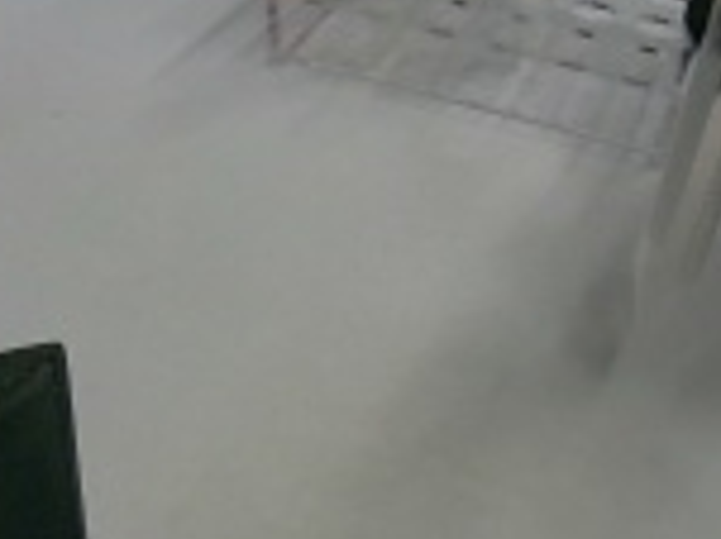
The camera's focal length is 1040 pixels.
Input: Work out how far point (489,503) is from the camera's viewpoint. A rough figure will do. Answer in a sentence.
Output: It's 0.25 m away.
Input: How much farther away does point (322,317) sit than point (222,512)? A rough figure will do. Tell me briefly.
Output: Roughly 0.05 m.
Input: Estimate how far from the lens point (126,431) is. A rough figure will do. Tell me briefly.
Output: About 0.27 m.
